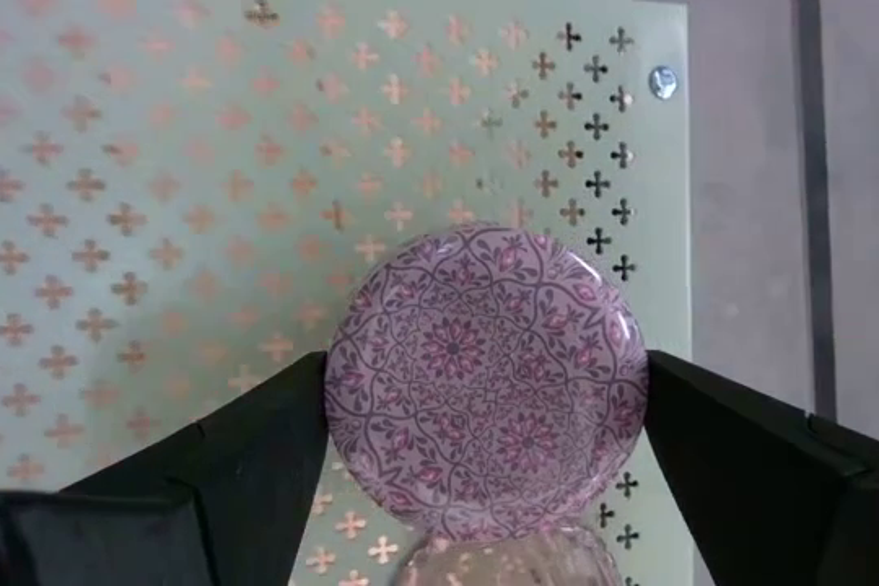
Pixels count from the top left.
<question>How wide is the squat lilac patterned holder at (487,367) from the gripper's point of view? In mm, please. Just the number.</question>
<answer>59</answer>
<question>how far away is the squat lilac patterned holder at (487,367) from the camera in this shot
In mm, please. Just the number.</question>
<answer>98</answer>
